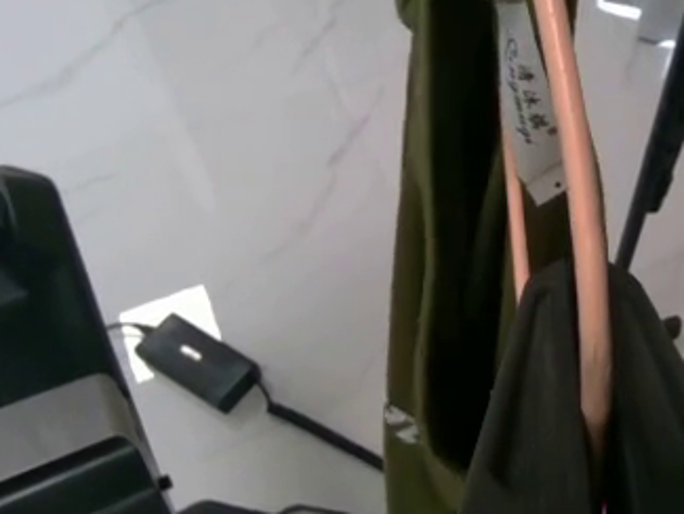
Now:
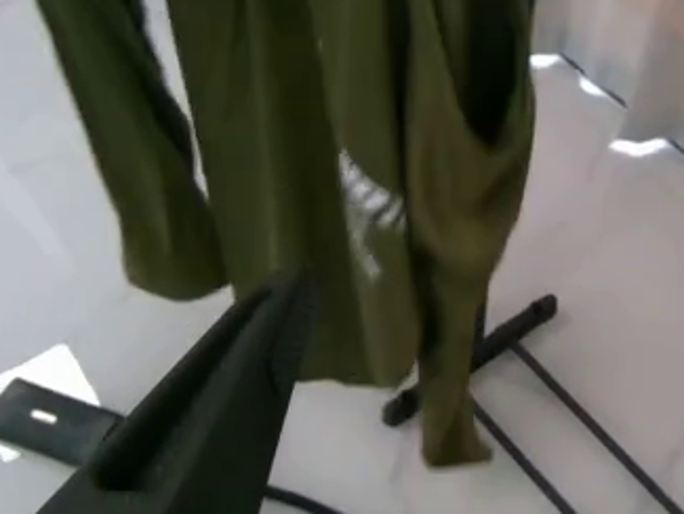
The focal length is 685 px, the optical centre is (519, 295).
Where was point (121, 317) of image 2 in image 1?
[267, 273]
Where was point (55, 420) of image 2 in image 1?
[200, 358]
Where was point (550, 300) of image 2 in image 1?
[675, 321]
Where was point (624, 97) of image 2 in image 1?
out of view
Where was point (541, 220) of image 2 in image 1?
[676, 240]
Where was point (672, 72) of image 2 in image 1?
out of view
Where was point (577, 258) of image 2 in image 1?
out of view
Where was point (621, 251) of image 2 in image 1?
out of view
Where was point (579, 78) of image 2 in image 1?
out of view
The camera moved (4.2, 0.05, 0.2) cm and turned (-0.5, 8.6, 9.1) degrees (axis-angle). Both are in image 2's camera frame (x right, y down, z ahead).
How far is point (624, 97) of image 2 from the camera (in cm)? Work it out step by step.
Same point in image 1: out of view, so can't triangulate
Estimated depth ≈ 169.8 cm
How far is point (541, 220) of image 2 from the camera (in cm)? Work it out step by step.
Same point in image 1: (676, 240)
Lens distortion: small
Corrected for the turn = (676, 240) rotated by (0.5, -8.6, -9.1) degrees = (560, 220)
Disparity in x = 560 - 541 = 19 px
Pixels from centre = 560 - 519 = 41 px
Depth = (focal length * move right - pixels from centre * move ahead) / disparity = (685 * 4.2 - 41 * 0.2) / 19 = (2877 - 8.2) / 19 = 2868.8 / 19 = 151.0 cm
